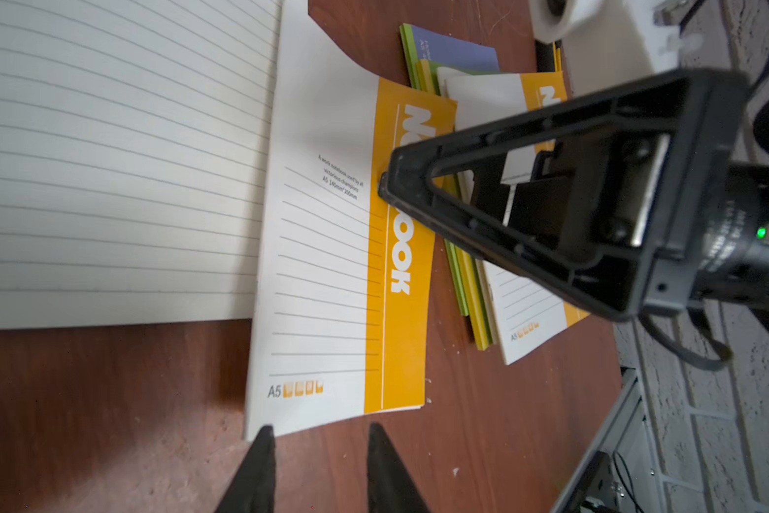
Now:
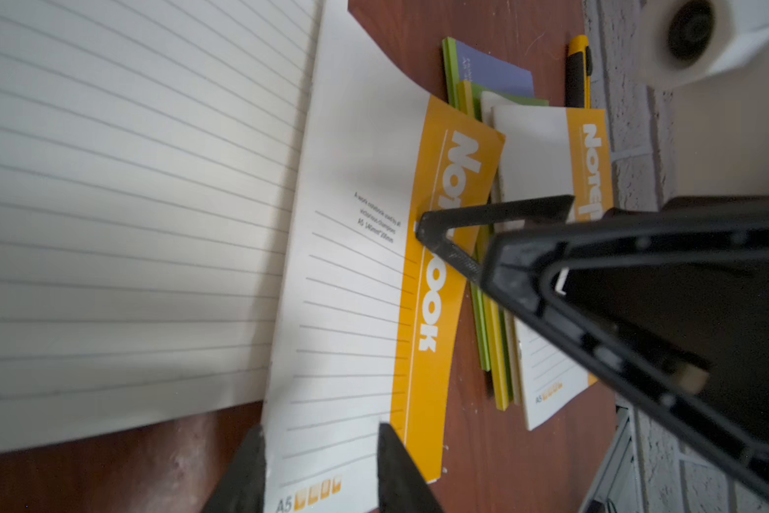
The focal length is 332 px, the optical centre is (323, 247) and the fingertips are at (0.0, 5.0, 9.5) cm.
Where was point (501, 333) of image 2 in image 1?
[474, 279]
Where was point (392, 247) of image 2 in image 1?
[356, 203]
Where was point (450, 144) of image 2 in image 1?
[403, 116]
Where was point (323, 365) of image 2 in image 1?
[301, 289]
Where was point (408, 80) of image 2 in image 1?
[355, 64]
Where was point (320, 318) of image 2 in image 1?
[295, 251]
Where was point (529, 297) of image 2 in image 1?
[421, 192]
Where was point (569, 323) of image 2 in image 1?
[450, 207]
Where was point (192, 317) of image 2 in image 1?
[189, 246]
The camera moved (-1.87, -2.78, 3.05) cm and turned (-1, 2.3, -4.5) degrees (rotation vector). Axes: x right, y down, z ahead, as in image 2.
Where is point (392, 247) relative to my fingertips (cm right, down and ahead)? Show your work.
Match in image 1: (356, 203)
Lens distortion: small
Without the rotation = (356, 203) rotated by (1, -2.3, 4.5) degrees = (346, 199)
Parallax in y = 199 - 247 = -48 px
Pixels from centre = 199 - 247 = -48 px
Depth = (focal length * move down - pixels from centre * move ahead) / parallax = (332 * (-2.78) - (-48) * 3.05) / (-48) = (-922.96 - (-146.4)) / (-48) = -776.56 / (-48) = 16.2 cm
Right of the camera = (x - centre x) * depth / focal length = (392 - 323) * 16.2 / 332 = 3.4 cm
Down from the camera = (y - centre y) * depth / focal length = (247 - 247) * 16.2 / 332 = 0.0 cm
From the fingertips = (right, down, depth) - fingertips = (3.4, 0.0, 16.2) - (0.0, 5.0, 9.5) = (3.4, -5.0, 6.7) cm
Would the fingertips close on that exact spot? no
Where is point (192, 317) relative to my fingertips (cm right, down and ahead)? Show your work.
Match in image 1: (189, 246)
Lens distortion: small
Without the rotation = (189, 246) rotated by (1, -2.3, 4.5) degrees = (174, 229)
Parallax in y = 229 - 317 = -88 px
Pixels from centre = 229 - 247 = -18 px
Depth = (focal length * move down - pixels from centre * move ahead) / parallax = (332 * (-2.78) - (-18) * 3.05) / (-88) = (-922.96 - (-54.9)) / (-88) = -868.06 / (-88) = 9.9 cm
Right of the camera ≈ -3.9 cm
Down from the camera ≈ 1.9 cm
From the fingertips = (right, down, depth) - fingertips = (-3.9, 1.9, 9.9) - (0.0, 5.0, 9.5) = (-3.9, -3.1, 0.4) cm
Would the fingertips close on that exact spot? no
